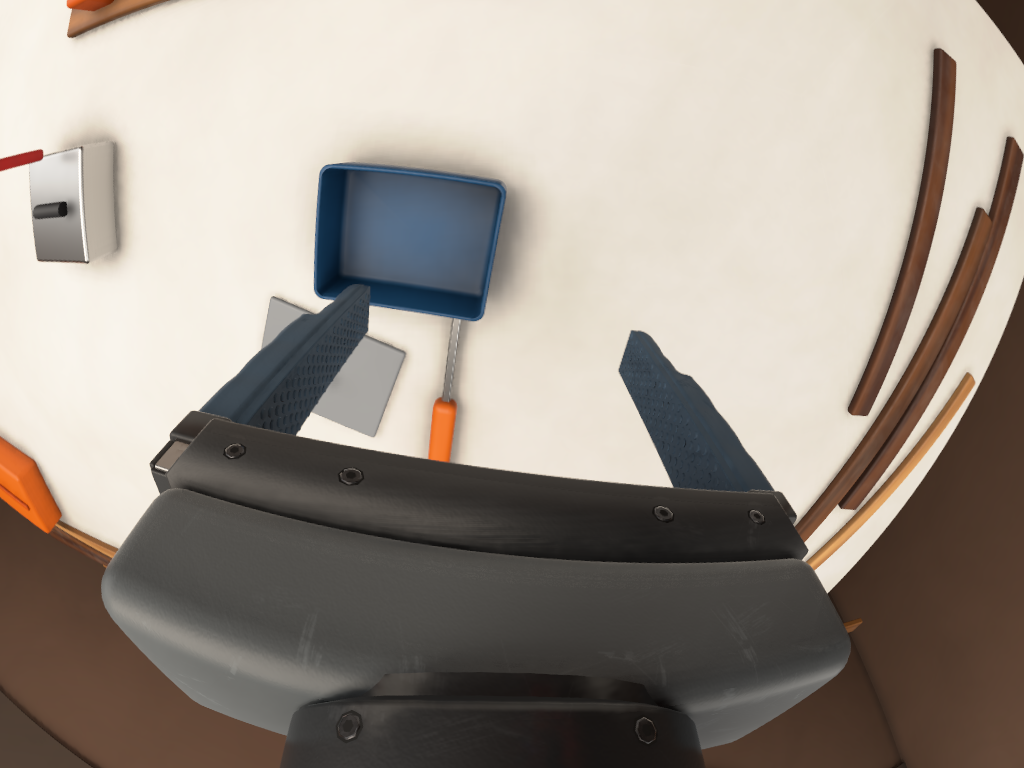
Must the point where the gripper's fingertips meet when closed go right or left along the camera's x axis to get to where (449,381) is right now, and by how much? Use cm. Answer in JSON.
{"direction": "left", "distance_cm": 4.8}

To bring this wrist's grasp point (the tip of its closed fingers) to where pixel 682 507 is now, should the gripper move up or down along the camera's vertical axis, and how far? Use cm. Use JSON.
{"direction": "down", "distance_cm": 5.2}

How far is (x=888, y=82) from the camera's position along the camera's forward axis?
0.22 meters

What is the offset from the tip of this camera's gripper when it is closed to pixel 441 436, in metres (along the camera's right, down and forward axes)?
(-0.059, 0.076, 0.185)

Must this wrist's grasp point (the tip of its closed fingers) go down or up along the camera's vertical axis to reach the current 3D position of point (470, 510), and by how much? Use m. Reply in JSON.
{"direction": "down", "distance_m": 0.048}

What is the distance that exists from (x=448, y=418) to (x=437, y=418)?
0.01 metres

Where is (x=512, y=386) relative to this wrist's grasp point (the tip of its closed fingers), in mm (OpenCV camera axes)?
(7, 29, 184)

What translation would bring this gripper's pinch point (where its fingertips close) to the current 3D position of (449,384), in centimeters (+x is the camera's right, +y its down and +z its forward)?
(-4.9, 2.7, 16.7)

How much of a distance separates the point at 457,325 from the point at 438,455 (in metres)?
0.13

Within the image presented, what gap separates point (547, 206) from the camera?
30.9 centimetres

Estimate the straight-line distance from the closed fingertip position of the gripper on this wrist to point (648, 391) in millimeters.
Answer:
77

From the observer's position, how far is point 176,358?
0.37 m

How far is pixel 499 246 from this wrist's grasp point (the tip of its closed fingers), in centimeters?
14.4

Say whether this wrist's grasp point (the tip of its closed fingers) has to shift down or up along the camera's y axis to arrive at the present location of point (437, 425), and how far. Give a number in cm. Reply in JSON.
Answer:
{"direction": "down", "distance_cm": 6.5}

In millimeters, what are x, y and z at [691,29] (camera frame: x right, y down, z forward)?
(139, -274, 229)

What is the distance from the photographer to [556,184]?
0.30 meters

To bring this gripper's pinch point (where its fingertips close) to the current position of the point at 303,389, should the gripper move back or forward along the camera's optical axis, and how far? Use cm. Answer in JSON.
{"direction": "back", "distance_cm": 7.8}

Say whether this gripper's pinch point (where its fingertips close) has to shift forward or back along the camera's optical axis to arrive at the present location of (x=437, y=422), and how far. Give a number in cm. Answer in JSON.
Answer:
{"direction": "forward", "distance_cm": 17.7}

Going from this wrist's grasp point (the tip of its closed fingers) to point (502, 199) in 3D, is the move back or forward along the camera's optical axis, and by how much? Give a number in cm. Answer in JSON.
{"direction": "forward", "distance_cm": 5.4}
